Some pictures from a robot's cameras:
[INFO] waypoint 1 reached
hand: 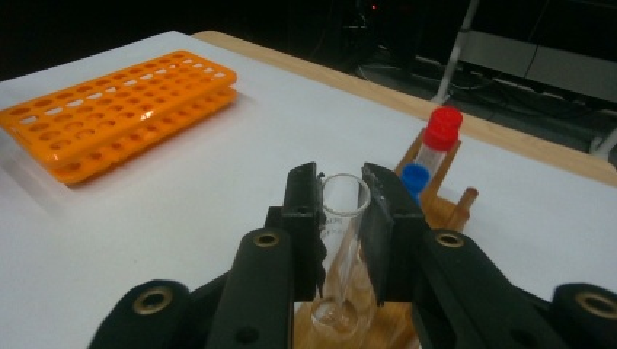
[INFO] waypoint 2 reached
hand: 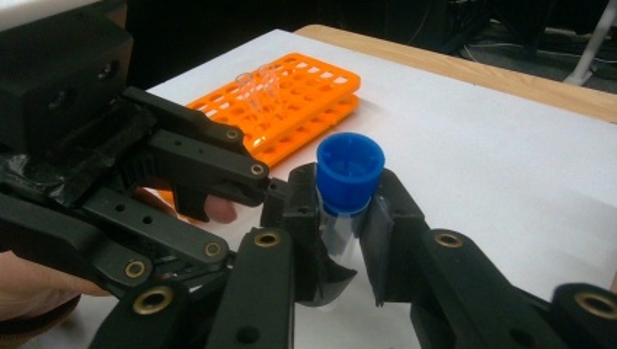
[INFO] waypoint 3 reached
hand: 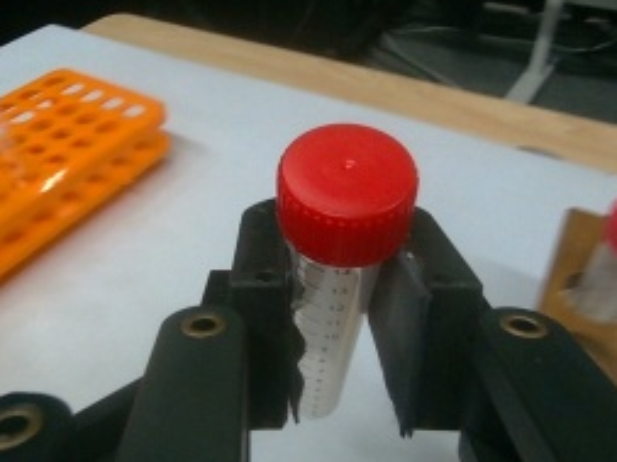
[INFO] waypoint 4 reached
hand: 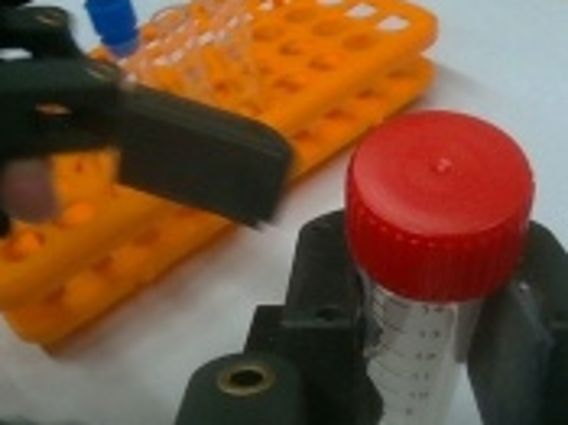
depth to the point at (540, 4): 16.9 inches.
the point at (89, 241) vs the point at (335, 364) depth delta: 7.8 inches.
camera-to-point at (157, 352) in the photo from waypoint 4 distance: 11.2 inches.
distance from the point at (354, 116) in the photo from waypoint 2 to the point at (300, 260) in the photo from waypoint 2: 12.8 inches.
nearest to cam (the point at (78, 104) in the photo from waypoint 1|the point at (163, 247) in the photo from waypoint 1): The point at (163, 247) in the photo from waypoint 1.
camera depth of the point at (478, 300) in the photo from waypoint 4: 3.3 inches.
